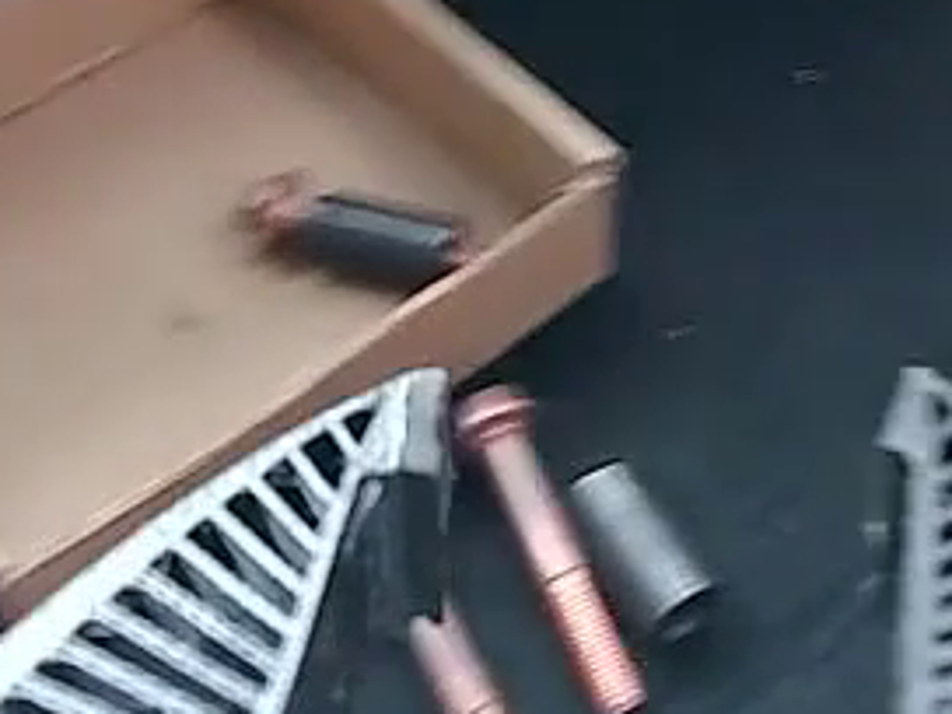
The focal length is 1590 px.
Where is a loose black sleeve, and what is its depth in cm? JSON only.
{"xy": [642, 544], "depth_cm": 31.8}
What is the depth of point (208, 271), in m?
0.373
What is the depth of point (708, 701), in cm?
30.6
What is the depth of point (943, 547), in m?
0.103
